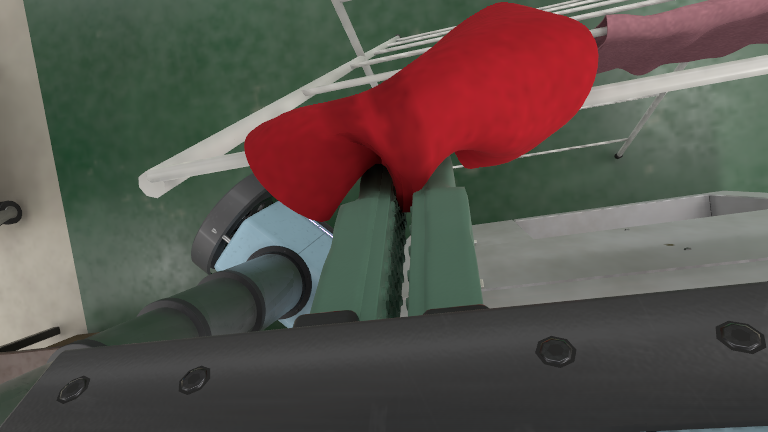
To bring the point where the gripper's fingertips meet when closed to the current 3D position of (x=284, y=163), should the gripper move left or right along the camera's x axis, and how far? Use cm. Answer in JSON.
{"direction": "left", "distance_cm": 3.6}

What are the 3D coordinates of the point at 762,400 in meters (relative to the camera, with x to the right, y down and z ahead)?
(0.039, 0.019, 0.047)

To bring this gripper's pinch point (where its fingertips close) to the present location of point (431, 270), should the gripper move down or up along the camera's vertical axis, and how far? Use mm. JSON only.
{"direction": "down", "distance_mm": 25}

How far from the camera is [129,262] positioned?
5.576 feet

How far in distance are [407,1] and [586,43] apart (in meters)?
1.46

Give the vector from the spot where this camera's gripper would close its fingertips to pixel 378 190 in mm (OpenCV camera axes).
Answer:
(-11, 7, -25)

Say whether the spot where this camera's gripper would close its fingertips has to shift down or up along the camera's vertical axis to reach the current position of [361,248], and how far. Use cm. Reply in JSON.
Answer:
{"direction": "down", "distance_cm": 2.1}

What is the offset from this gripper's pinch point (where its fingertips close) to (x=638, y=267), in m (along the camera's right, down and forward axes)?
(0.311, 0.079, 0.419)

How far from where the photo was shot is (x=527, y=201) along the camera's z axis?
1.43 meters

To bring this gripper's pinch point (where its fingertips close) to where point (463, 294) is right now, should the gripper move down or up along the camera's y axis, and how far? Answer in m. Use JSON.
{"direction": "down", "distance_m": 0.029}

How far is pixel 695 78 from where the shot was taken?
0.17 meters

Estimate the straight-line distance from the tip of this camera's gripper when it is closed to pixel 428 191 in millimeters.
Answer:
34

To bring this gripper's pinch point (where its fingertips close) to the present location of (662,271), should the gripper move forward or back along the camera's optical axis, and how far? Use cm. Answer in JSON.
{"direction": "forward", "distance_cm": 39.2}

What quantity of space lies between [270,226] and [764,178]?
4.627ft

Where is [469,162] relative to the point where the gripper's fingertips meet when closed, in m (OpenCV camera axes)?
(0.022, -0.005, 0.011)

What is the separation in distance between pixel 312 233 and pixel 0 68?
4.790ft

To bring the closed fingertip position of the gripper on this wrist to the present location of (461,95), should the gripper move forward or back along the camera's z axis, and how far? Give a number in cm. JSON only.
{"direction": "back", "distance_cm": 3.6}

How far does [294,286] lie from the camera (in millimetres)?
1116

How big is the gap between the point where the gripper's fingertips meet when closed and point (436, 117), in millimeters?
39

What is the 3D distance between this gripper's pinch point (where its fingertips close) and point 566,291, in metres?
0.42
